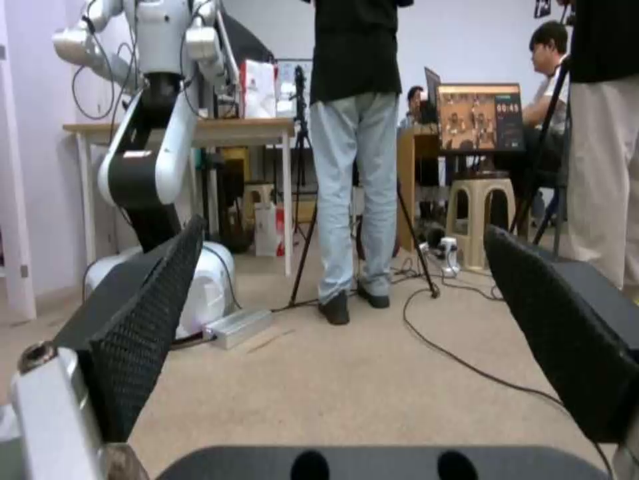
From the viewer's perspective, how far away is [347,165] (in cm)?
133.5

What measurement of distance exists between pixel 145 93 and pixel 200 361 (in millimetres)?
888

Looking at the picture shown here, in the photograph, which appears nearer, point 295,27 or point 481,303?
point 481,303

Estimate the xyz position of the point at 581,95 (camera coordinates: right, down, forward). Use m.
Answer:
(0.968, -0.402, 1.199)

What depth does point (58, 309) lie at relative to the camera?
5.218 feet

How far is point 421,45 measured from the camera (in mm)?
4701

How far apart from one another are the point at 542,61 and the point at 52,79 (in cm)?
310.4

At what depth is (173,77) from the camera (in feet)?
4.623

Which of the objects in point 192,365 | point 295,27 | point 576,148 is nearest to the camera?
point 192,365

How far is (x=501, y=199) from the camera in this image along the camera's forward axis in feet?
6.479

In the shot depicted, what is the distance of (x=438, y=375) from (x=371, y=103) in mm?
814

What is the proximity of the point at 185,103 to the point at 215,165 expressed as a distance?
5.186 feet

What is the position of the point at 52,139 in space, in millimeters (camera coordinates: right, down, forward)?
(-1500, -422, 1798)

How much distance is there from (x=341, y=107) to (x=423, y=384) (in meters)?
0.816

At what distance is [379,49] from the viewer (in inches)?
49.80

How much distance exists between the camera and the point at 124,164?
3.650ft

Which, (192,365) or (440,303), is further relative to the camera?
(440,303)

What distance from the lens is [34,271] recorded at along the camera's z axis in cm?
175.6

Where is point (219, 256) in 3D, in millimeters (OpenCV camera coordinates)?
(-410, 50, 1321)

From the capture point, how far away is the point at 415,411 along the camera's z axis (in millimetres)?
829

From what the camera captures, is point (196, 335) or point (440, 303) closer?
point (196, 335)

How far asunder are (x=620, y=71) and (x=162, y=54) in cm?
172.7

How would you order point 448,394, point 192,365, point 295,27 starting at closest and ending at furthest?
1. point 448,394
2. point 192,365
3. point 295,27
